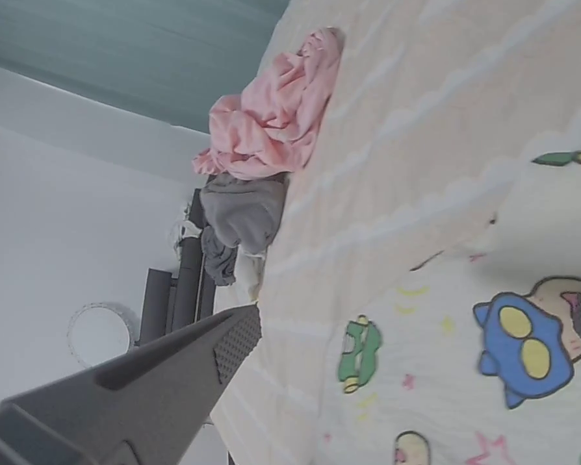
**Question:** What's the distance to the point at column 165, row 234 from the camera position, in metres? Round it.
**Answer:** It's roughly 2.71 metres from the lens.

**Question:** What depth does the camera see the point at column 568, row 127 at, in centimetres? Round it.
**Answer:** Approximately 10 centimetres.

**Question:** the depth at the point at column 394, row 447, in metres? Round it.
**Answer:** Maybe 0.16 metres.

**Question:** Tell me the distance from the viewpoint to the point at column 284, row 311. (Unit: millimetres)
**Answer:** I'd estimate 449 millimetres.

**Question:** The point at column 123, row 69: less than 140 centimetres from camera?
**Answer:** No.

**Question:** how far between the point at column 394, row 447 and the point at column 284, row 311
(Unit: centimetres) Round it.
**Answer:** Approximately 30 centimetres.

